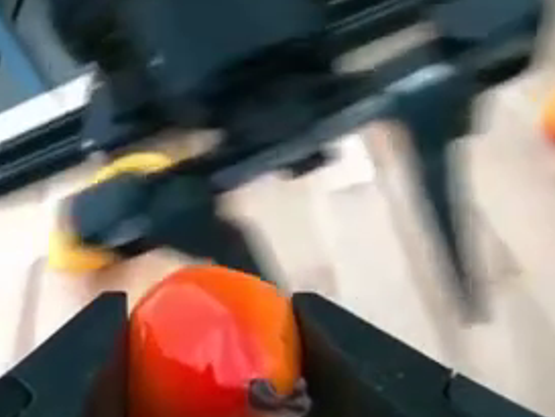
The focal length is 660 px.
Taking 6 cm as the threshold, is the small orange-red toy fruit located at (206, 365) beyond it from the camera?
Yes.
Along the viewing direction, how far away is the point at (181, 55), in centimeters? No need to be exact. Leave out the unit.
19
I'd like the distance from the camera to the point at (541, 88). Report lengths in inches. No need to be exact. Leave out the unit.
18
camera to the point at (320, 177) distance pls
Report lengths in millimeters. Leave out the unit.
476
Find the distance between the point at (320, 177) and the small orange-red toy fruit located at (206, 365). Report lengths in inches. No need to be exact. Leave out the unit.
15
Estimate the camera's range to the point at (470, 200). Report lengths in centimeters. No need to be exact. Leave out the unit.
42
